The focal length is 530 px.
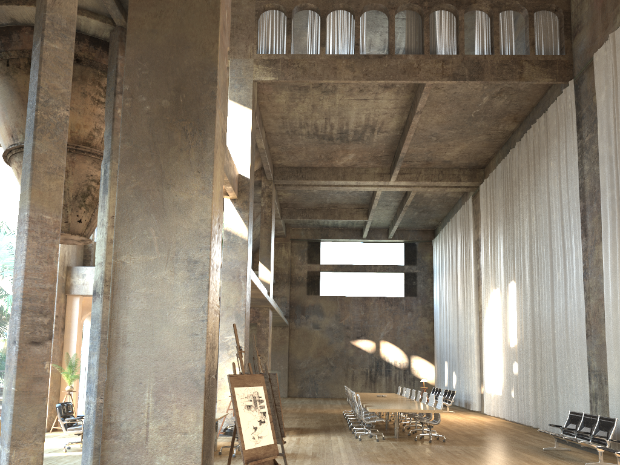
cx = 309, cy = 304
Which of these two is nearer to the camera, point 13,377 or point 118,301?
point 13,377

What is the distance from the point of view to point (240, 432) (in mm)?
5560

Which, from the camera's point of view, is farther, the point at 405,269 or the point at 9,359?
the point at 405,269

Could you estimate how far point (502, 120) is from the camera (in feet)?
54.2

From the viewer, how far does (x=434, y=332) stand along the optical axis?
28.5 meters

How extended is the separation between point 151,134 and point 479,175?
16.9 meters

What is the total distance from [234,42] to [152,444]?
37.2 ft

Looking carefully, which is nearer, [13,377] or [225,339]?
[13,377]

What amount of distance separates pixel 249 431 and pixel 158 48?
4.49m

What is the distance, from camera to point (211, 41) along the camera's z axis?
6172mm

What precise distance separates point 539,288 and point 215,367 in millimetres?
11395

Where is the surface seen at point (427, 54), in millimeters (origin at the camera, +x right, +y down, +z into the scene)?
(2959, -6289, 13371)

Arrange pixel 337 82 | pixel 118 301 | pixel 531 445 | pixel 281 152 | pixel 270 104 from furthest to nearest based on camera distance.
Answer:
pixel 281 152 → pixel 270 104 → pixel 337 82 → pixel 531 445 → pixel 118 301

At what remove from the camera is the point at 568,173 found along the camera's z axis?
1301 centimetres

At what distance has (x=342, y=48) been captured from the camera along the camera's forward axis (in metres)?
13.8

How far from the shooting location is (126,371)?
5.74 metres

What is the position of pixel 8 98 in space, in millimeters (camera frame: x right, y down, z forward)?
(-4465, -3046, 7888)

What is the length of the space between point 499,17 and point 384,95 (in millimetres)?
3455

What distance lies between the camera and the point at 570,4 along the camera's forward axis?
13438 mm

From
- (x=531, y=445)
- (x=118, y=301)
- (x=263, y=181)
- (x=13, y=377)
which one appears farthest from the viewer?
(x=263, y=181)

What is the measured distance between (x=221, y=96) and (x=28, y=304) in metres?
3.21

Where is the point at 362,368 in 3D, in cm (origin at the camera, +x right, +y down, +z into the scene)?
(290, 350, 2912)

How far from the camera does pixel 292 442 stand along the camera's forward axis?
37.8 feet
